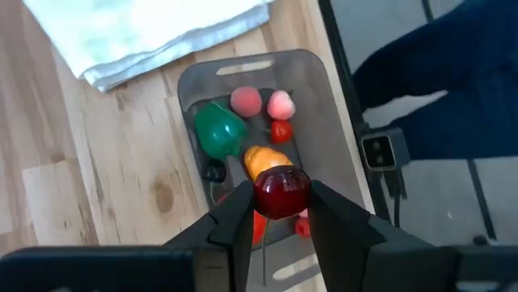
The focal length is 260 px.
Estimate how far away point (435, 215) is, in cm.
147.6
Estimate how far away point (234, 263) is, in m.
0.062
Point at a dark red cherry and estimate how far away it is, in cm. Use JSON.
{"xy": [283, 182], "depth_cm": 9.9}
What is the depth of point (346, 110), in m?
0.356
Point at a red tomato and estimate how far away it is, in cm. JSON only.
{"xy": [281, 126], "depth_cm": 29.3}
